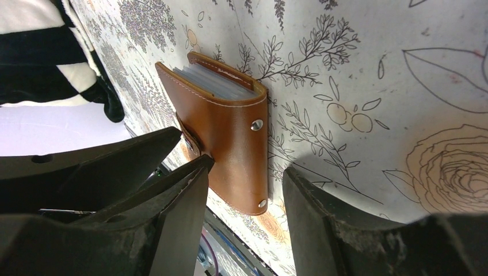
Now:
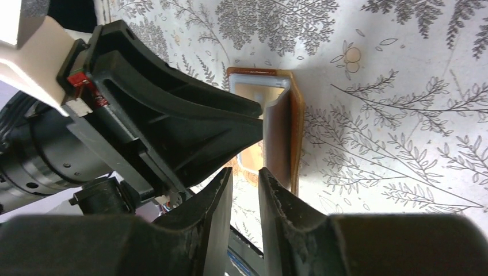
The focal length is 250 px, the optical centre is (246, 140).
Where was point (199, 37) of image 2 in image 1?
[127, 48]
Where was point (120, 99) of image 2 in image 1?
moved
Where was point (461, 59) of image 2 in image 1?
[244, 18]
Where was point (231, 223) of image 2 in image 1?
[217, 214]
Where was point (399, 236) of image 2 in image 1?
on the gripper
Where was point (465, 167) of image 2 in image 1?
[302, 138]
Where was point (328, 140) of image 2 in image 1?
hidden
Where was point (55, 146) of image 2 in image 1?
out of view
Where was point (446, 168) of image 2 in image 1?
[292, 142]
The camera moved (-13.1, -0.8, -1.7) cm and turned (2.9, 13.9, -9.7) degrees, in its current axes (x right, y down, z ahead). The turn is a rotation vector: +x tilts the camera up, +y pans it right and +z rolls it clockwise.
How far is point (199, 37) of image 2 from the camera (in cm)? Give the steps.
Match in image 1: (127, 48)
Lens distortion: small
With the camera's turn undone = (127, 48) rotated by (-2.9, -13.9, 9.7) degrees = (65, 23)
Parallax in x = 65 - 199 = -134 px
Pixels from centre = 65 - 246 = -181 px
Depth = (focal length * move right - pixels from centre * move ahead) / parallax = (250 * (-13.1) - (-181) * (-1.7)) / (-134) = (-3275 - 307.7) / (-134) = -3582.7 / (-134) = 26.7 cm
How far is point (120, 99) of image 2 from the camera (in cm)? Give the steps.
Match in image 1: it moved, so can't triangulate
Depth ≈ 12.3 cm
